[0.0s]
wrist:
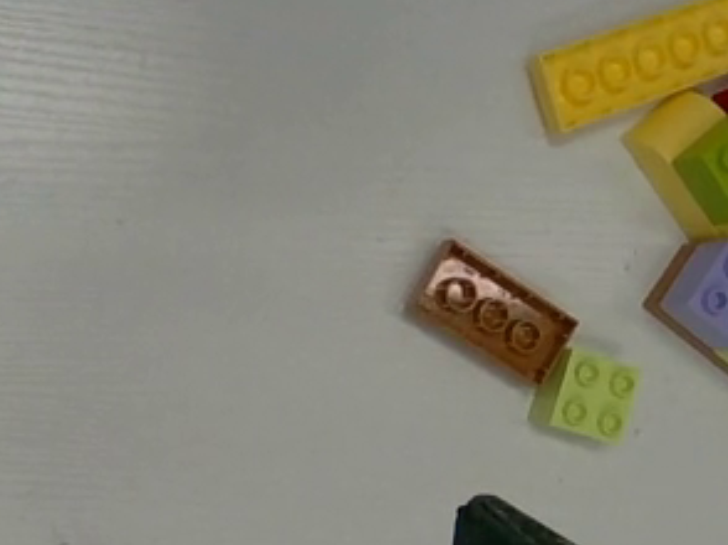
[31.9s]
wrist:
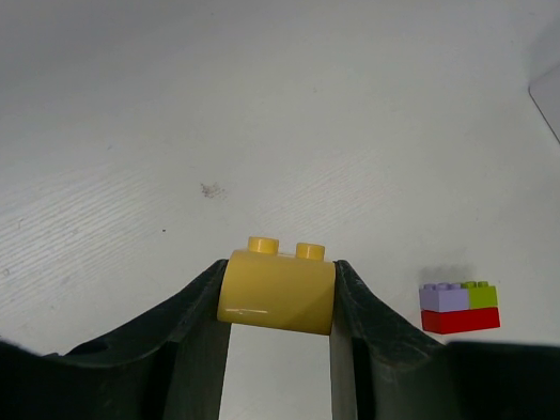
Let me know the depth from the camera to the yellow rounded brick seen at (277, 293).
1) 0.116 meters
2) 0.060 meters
1)
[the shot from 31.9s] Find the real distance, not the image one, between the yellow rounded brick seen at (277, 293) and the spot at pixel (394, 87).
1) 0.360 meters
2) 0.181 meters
1)
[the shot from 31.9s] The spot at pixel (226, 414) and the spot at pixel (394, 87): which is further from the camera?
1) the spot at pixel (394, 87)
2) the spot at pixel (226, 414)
1)
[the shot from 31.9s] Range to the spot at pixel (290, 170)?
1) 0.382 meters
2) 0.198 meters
1)
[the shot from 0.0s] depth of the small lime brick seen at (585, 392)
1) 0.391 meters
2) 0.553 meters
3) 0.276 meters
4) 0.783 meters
1)
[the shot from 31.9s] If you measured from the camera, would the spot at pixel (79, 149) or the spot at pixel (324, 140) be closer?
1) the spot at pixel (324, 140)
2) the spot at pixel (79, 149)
2)
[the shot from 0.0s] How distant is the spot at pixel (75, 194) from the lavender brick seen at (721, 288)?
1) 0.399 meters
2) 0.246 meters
2)
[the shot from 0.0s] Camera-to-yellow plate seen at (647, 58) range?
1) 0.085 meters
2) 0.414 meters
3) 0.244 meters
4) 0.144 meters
2)
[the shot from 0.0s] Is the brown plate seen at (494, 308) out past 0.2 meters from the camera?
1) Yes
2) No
1)
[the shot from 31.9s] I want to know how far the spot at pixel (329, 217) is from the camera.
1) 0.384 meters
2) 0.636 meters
1)
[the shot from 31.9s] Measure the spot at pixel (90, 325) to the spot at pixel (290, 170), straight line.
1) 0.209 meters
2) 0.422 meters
1)
